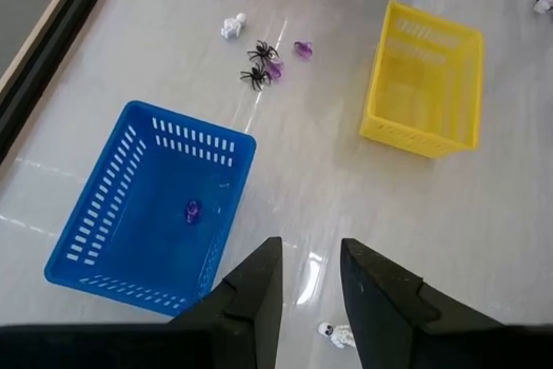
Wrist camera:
**To push the blue basket at <137, 257> off the nearer of the photo's left and right edges, which side of it do I poke, left or right?**
right

**Suppose a toy car drives from the blue basket at <137, 257> straight to the photo's left side. Does it have to cross the middle of the photo?**
no

